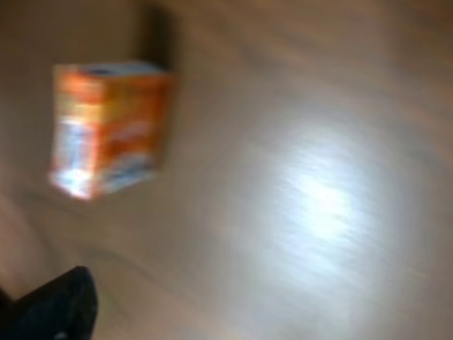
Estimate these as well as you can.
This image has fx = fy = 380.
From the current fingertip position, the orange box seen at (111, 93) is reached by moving 8.2 cm left, 2.3 cm up and 11.4 cm forward.
